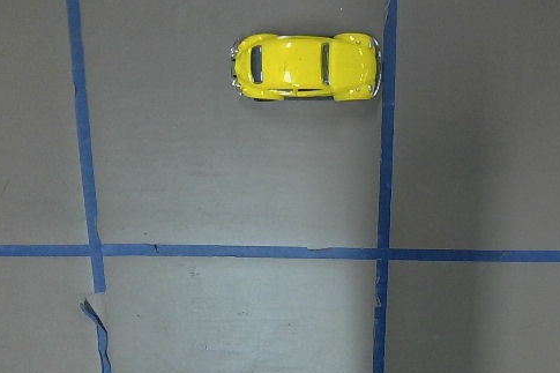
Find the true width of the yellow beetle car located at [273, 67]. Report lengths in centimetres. The width across the yellow beetle car located at [273, 67] works out to 4.2 centimetres.
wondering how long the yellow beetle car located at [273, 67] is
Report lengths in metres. The estimated length of the yellow beetle car located at [273, 67] is 0.110 metres.
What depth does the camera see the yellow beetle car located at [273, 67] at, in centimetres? The yellow beetle car located at [273, 67] appears at a camera distance of 38.6 centimetres.
